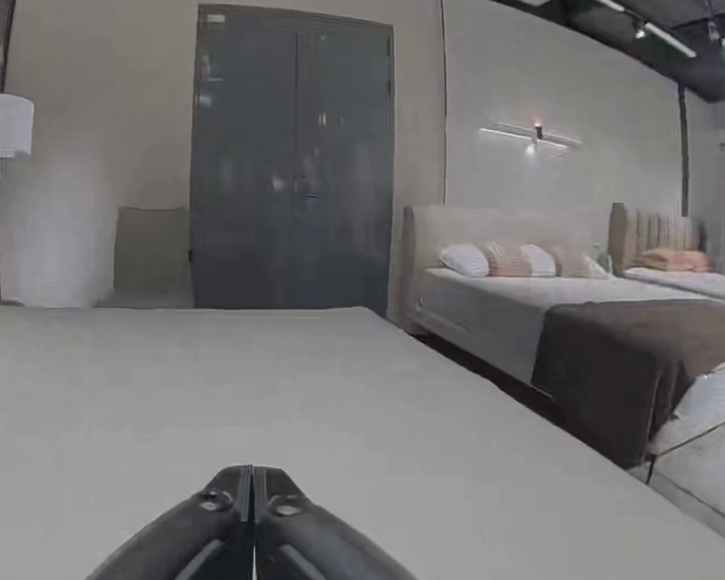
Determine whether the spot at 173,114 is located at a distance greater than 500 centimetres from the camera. No
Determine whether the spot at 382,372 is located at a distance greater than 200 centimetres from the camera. No
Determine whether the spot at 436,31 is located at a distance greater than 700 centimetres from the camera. No
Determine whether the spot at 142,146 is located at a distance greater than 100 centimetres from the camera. Yes
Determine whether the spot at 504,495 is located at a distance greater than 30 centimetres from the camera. Yes
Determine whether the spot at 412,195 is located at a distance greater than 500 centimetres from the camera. No
